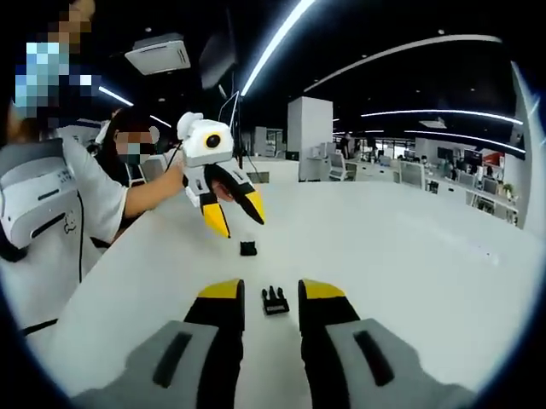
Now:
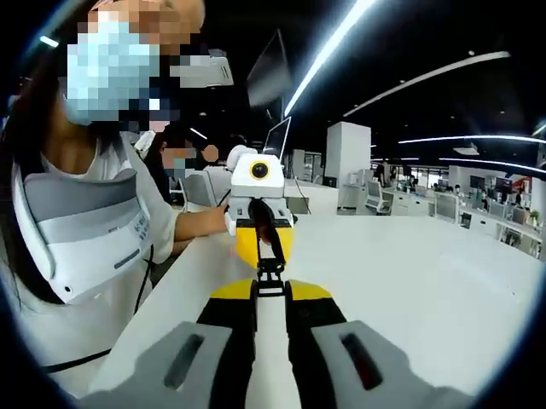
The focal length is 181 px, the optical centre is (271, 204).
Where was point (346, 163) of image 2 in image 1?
[308, 137]
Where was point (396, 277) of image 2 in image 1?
[338, 232]
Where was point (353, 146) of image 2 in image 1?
[315, 121]
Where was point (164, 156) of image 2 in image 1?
[117, 143]
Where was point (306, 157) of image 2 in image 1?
[269, 134]
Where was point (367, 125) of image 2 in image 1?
[329, 100]
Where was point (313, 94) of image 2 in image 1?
[272, 71]
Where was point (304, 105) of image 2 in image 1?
[262, 83]
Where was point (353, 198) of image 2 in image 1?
[316, 171]
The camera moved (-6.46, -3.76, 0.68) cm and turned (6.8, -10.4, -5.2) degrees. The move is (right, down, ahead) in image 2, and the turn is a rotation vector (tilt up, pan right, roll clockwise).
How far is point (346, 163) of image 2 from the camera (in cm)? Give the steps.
In image 1: (308, 137)
Lens distortion: too large to triangulate
Depth by eye ≈ 481.0 cm
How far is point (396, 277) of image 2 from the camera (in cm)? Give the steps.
In image 1: (338, 232)
Lens distortion: too large to triangulate
Depth by eye ≈ 23.9 cm
